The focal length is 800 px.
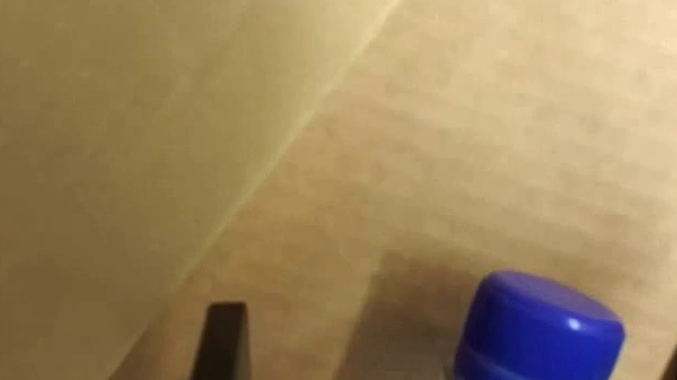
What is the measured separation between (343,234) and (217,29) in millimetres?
59

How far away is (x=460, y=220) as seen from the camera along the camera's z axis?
192 mm

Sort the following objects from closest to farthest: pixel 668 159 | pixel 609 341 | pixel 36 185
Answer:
pixel 609 341, pixel 36 185, pixel 668 159

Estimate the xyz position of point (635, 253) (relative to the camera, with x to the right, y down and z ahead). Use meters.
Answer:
(0.071, 0.015, 0.194)

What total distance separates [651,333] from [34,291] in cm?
14.6

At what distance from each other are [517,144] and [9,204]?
0.114 metres

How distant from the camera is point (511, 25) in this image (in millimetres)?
185

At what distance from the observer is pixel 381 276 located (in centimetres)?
19.5

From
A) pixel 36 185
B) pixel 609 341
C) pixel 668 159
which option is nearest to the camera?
pixel 609 341

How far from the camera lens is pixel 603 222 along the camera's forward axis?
193 millimetres

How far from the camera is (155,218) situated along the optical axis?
6.54 inches

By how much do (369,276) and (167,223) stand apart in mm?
54

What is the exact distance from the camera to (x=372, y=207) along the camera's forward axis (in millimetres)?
192

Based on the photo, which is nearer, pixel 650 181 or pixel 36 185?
pixel 36 185

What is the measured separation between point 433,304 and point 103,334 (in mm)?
79

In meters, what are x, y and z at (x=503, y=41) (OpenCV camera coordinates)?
(0.037, -0.033, 0.185)

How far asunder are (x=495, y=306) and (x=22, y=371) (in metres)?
0.103

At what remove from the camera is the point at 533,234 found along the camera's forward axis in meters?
0.193

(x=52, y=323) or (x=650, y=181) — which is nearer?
(x=52, y=323)

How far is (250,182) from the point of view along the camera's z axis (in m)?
0.165

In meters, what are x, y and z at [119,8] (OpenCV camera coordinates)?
(-0.043, -0.035, 0.159)

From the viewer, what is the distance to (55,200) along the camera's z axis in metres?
0.165

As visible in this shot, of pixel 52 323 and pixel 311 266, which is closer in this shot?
pixel 52 323
